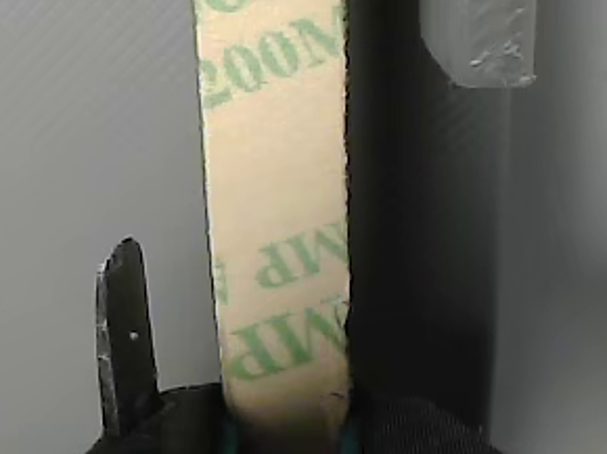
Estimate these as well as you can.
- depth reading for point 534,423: 221 millimeters
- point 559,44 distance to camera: 185 millimeters
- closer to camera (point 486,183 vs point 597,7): point 486,183
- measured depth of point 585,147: 193 millimeters
